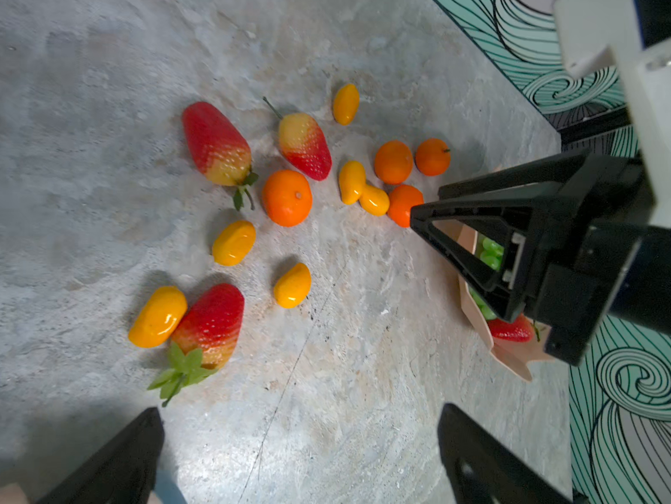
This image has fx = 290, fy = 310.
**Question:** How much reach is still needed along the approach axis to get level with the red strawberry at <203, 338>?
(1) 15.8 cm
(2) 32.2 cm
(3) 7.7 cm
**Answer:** 3

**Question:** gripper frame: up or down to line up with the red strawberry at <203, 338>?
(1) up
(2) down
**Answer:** 2

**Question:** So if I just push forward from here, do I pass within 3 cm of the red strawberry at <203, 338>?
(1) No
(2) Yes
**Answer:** 1

